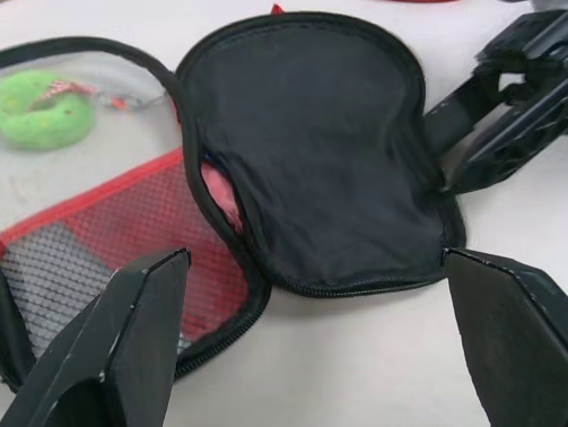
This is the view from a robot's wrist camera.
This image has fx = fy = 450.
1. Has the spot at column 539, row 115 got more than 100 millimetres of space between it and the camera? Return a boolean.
true
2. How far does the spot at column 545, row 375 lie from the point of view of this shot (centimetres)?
6.6 centimetres
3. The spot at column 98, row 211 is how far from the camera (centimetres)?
23.7 centimetres
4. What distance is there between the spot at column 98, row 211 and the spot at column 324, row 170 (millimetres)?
128 millimetres
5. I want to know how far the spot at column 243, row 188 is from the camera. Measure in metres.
0.242 metres
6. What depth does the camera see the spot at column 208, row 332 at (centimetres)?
19.7 centimetres
